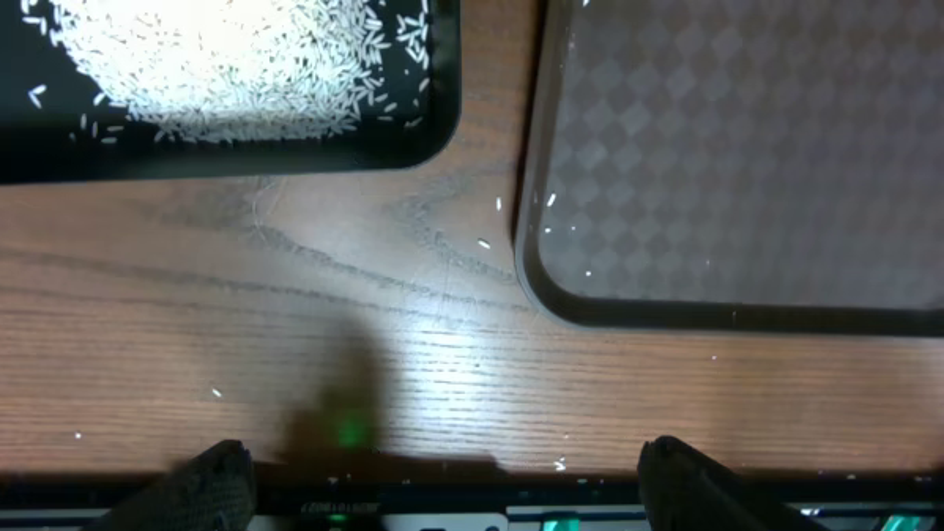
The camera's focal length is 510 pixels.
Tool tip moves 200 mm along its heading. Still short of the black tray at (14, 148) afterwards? No
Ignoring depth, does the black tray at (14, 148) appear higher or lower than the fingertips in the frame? Higher
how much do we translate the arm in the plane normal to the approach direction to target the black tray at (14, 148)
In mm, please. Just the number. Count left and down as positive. +187, -28
